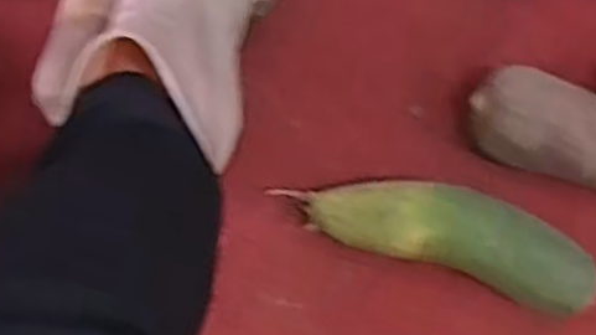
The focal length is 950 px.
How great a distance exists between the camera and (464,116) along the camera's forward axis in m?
0.697

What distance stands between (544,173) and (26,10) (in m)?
0.414

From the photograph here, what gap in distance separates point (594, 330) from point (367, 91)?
246 millimetres

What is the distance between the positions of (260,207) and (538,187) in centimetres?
20.2

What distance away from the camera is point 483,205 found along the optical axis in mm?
618

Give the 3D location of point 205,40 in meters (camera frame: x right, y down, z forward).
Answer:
(-0.060, -0.082, 0.615)

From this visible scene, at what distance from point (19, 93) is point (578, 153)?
40.5 cm

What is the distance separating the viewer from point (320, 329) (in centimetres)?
66.4

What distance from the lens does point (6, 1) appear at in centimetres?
74.9

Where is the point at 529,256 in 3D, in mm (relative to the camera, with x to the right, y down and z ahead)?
(152, 58, 618)

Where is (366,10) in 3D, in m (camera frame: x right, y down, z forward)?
(0.056, -0.127, 0.771)

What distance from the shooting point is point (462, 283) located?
0.671 m

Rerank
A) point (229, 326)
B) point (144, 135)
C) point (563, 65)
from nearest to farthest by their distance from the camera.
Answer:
point (144, 135), point (229, 326), point (563, 65)

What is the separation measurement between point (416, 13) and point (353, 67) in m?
0.075

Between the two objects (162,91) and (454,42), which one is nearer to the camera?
(162,91)

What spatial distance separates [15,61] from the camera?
0.724 meters

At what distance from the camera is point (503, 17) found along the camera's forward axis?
0.766m

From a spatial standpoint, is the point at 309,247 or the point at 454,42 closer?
the point at 309,247

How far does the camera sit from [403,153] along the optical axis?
715 millimetres

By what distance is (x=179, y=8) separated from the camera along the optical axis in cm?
57.4

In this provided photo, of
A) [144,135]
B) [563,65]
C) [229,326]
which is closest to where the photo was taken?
[144,135]

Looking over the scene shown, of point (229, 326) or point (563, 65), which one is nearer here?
point (229, 326)
